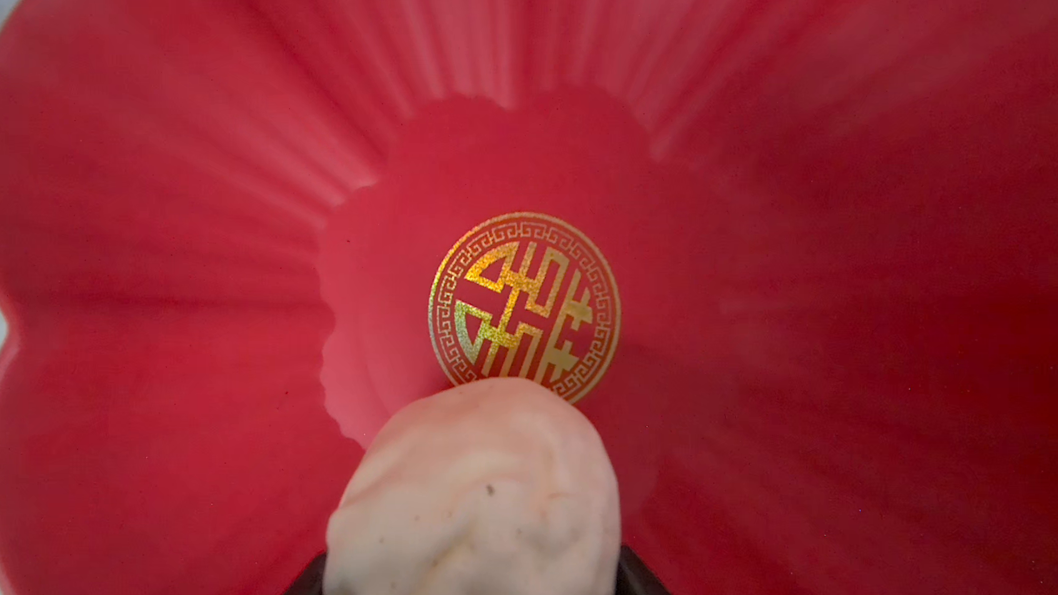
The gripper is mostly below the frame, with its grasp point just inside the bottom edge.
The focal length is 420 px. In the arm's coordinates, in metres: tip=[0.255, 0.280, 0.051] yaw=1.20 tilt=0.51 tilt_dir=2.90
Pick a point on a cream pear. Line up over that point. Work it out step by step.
Cream pear: pixel (474, 493)
Going straight down, the gripper lands at: (476, 575)
Offset right in the picture ~ 0.001 m
Offset up in the picture ~ 0.023 m
Picture right, in the arm's axes = (cos(yaw), sin(yaw)) = (cos(1.20), sin(1.20)) = (0.362, 0.932)
Picture up, in the arm's axes = (-sin(yaw), cos(yaw)) = (-0.932, 0.362)
Move = offset right * picture right + offset up * picture up = 0.001 * (0.362, 0.932) + 0.023 * (-0.932, 0.362) = (-0.021, 0.009) m
New position = tip + move = (0.255, 0.280) + (-0.021, 0.009) = (0.234, 0.289) m
Length of the move = sqrt((-0.021)**2 + 0.009**2) = 0.023 m
Lined up before moving (within 0.02 m)? 0.023 >= 0.02, so no
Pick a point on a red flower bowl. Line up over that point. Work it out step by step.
Red flower bowl: pixel (149, 234)
Going straight down, the gripper lands at: (476, 575)
Offset right in the picture ~ -0.087 m
Offset up in the picture ~ 0.076 m
Picture right, in the arm's axes = (cos(yaw), sin(yaw)) = (cos(1.20), sin(1.20)) = (0.362, 0.932)
Picture up, in the arm's axes = (-sin(yaw), cos(yaw)) = (-0.932, 0.362)
Move = offset right * picture right + offset up * picture up = -0.087 * (0.362, 0.932) + 0.076 * (-0.932, 0.362) = (-0.102, -0.054) m
New position = tip + move = (0.255, 0.280) + (-0.102, -0.054) = (0.153, 0.226) m
Length of the move = sqrt((-0.102)**2 + (-0.054)**2) = 0.115 m
Lined up before moving (within 0.02 m)? 0.115 >= 0.02, so no
